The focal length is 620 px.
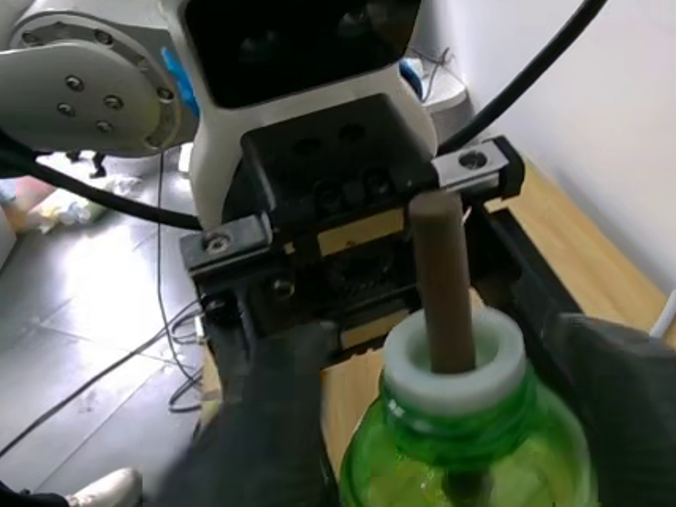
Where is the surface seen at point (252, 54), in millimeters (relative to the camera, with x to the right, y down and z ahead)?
(-15, -35, 113)

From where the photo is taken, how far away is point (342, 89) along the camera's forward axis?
0.14m

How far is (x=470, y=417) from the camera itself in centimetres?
8.4

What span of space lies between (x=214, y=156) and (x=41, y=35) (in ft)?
0.32

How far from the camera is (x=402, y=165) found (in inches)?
5.06

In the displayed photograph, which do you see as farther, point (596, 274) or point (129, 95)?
point (596, 274)

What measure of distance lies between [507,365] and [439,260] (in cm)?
1.8

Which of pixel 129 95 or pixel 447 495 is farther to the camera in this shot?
pixel 129 95

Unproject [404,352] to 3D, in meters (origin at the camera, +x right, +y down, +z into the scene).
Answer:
(0.010, 0.015, 0.092)

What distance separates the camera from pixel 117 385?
4.862 ft

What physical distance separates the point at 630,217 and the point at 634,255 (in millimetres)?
30

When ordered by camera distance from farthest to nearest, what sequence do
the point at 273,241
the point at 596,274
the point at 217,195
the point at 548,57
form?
the point at 596,274
the point at 548,57
the point at 217,195
the point at 273,241

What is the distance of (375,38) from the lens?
117 millimetres

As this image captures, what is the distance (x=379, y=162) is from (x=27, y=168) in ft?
0.51

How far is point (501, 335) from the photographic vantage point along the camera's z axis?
0.09m

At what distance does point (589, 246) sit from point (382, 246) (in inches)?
13.52

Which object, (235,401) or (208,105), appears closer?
(235,401)

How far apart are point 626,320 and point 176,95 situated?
28.6 centimetres

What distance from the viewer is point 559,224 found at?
1.528 feet

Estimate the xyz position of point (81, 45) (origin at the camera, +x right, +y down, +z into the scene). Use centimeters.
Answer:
(-7.8, -6.4, 20.0)

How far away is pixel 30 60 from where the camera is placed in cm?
20.5

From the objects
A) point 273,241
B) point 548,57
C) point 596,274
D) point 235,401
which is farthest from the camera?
point 596,274

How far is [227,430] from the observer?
72 millimetres
